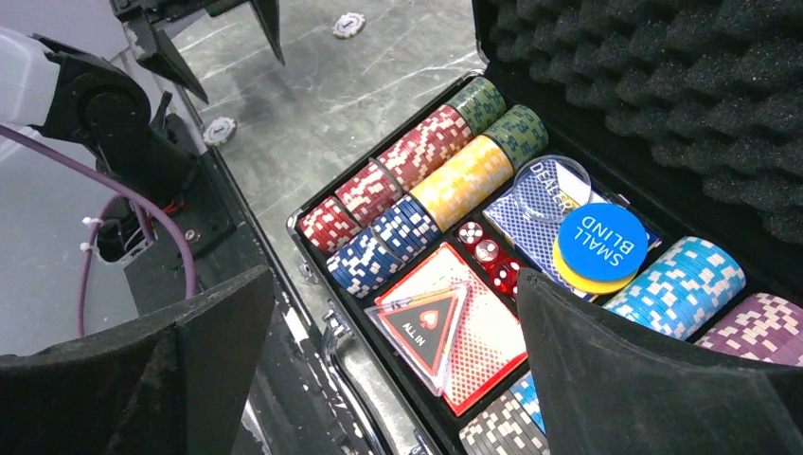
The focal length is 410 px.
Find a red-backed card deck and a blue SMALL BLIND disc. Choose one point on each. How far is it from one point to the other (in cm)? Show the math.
Red-backed card deck: at (489, 353), depth: about 24.7 cm
Blue SMALL BLIND disc: at (603, 232), depth: about 24.7 cm
Gap in the image plane: about 10.0 cm
Depth gap = 24.7 - 24.7 = 0.0 cm
Straight-line distance = sqrt(gap in the image plane^2 + depth gap^2) = sqrt(10.0^2 + 0.0^2) = 10.0 cm
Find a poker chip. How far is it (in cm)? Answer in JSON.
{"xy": [684, 288], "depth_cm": 21.5}
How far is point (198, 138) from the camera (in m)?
0.455
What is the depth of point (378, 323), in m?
0.266
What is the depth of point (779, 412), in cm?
4.7
